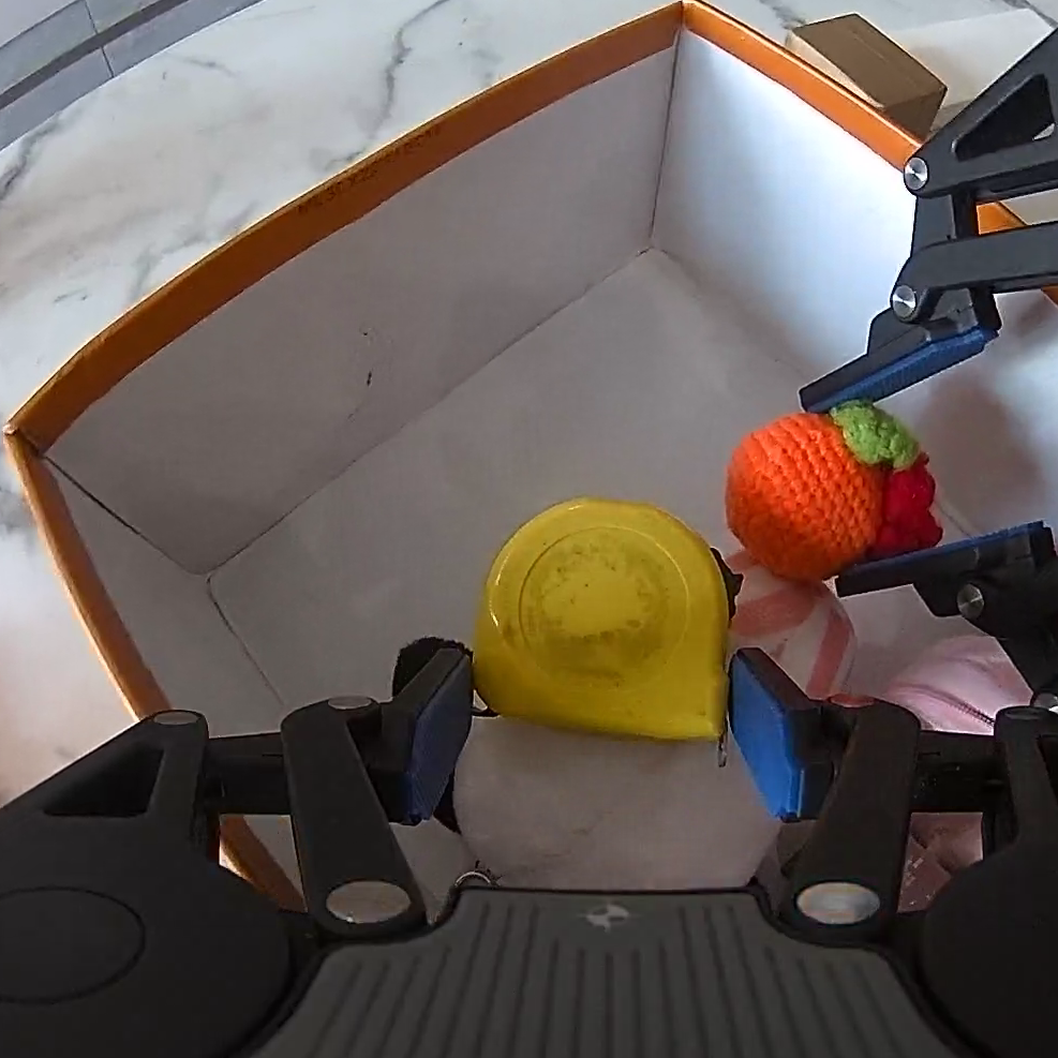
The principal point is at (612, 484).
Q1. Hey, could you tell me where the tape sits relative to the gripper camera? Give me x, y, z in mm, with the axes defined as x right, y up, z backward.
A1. 0, -27, -152

